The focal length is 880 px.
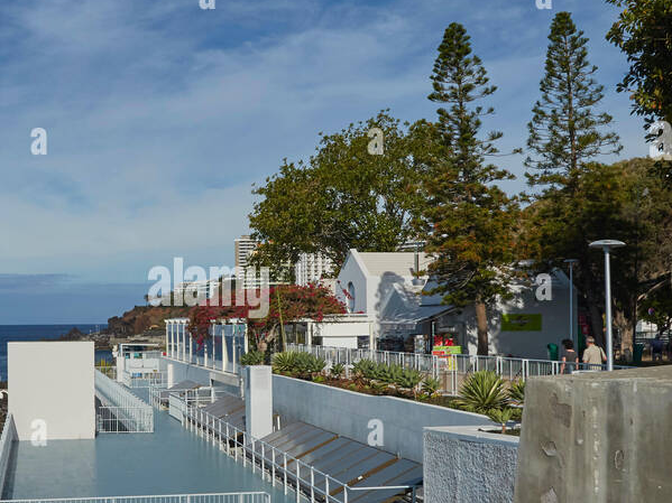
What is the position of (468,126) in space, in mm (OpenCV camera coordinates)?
(7007, -6726, 50727)

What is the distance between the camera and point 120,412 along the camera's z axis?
2400 centimetres

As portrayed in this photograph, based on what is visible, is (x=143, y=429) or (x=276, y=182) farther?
(x=276, y=182)

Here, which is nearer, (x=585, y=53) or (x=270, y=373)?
(x=270, y=373)

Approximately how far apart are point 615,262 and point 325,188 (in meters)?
19.7

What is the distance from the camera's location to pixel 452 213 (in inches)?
1187

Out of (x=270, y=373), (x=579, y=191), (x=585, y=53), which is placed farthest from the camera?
(x=585, y=53)

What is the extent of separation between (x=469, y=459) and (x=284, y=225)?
123 ft

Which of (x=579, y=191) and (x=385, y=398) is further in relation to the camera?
(x=579, y=191)

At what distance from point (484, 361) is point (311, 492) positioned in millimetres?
4869

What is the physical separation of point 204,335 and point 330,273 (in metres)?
8.58

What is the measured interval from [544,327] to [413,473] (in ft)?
69.6

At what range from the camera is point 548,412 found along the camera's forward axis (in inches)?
140

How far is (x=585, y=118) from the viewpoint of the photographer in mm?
49212

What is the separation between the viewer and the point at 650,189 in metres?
38.4

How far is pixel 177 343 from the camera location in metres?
47.3

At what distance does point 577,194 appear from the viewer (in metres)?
39.4

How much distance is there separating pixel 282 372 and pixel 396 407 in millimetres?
9795

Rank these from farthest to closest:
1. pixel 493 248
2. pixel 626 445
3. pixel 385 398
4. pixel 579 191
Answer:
pixel 579 191
pixel 493 248
pixel 385 398
pixel 626 445

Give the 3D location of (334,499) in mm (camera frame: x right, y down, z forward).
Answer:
(-19, 3981, 14002)

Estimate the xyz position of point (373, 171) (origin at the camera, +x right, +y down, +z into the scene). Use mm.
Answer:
(1983, -4527, 52814)

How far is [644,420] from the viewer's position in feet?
10.6

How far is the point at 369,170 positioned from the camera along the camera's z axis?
52.7 m
